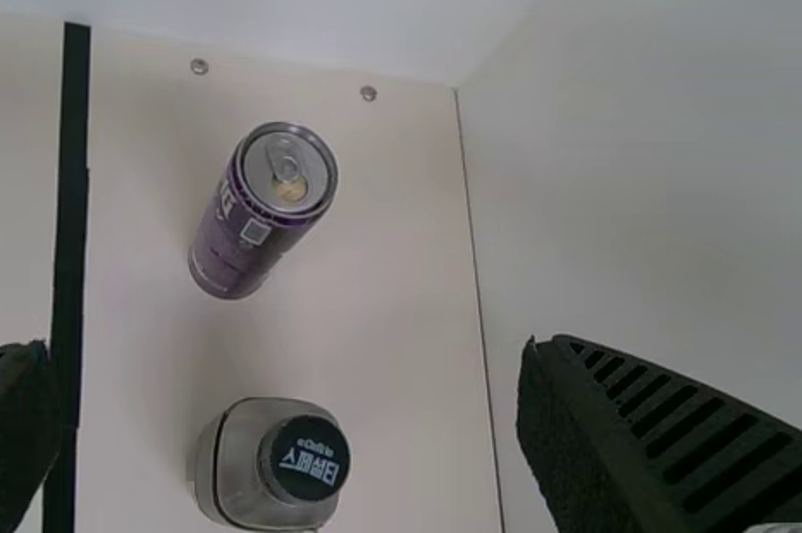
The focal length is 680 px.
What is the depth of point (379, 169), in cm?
55.3
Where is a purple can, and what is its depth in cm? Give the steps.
Position in the image: (276, 189)
Edge pixels: (217, 191), (303, 233)
Span in the image = √((303 − 217)² + (233 − 191)²) = 96 px
Physical span ≈ 5.2 cm
Distance from the camera = focal length × physical span ÷ span in the image = 680 × 5.2 ÷ 96 = 36.8 cm
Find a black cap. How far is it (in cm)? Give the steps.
Position in the image: (307, 459)
Edge pixels: (260, 459), (348, 459)
Span in the image = 348 − 260 = 88 px
Physical span ≈ 4.0 cm
Distance from the camera = focal length × physical span ÷ span in the image = 680 × 4.0 ÷ 88 = 30.9 cm
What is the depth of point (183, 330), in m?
0.46
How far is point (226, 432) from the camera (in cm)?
33.6
